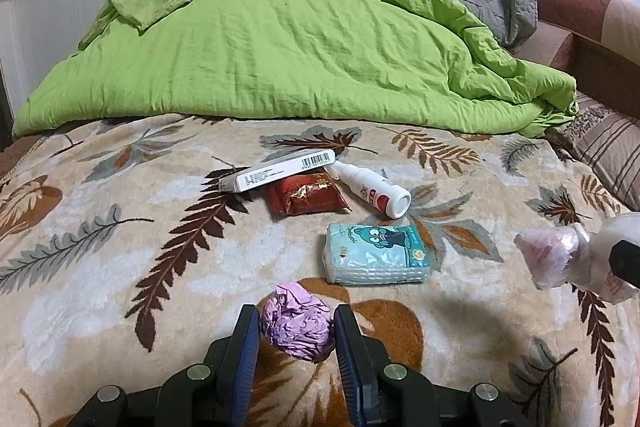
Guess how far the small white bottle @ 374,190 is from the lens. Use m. approx. 0.283 metres
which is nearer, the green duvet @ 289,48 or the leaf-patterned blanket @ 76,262 the leaf-patterned blanket
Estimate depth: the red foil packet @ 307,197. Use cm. approx. 27.2 centimetres
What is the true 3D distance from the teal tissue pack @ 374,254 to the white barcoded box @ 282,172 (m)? approx. 0.122 metres
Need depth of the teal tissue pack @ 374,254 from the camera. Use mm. approx. 213 millimetres
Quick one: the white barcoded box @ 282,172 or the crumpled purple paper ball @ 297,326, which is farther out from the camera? the white barcoded box
